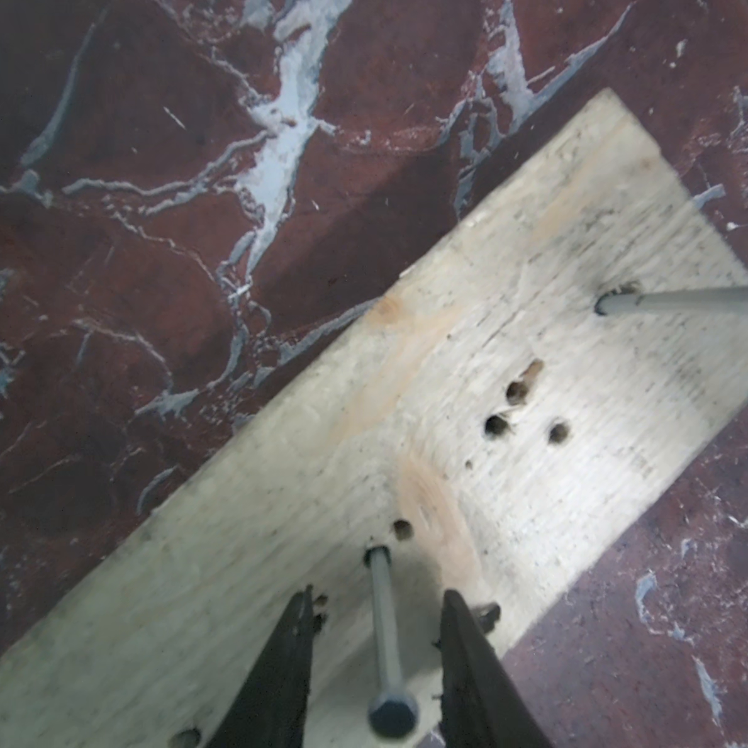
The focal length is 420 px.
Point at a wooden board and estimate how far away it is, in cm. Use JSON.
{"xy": [370, 447], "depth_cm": 9.8}
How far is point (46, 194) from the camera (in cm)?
12.9
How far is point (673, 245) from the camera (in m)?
0.10
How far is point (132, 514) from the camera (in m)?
0.13
